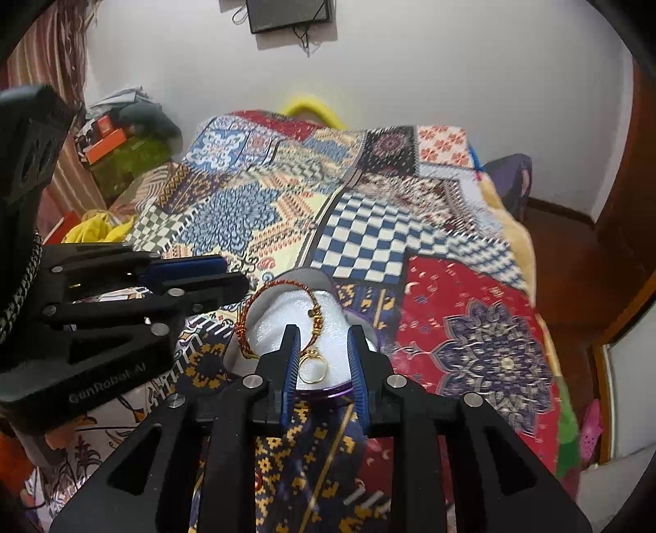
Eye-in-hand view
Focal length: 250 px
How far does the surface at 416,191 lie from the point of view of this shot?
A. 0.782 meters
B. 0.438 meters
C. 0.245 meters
B. 0.438 meters
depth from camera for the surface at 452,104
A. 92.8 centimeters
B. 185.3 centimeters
A. 92.8 centimeters
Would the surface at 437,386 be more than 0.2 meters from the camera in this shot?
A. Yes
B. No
B. No
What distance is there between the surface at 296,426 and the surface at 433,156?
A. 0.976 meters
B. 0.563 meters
B. 0.563 meters
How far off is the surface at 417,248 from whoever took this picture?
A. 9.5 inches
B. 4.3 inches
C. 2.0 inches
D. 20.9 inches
A. 9.5 inches
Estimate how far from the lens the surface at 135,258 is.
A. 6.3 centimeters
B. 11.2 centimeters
B. 11.2 centimeters
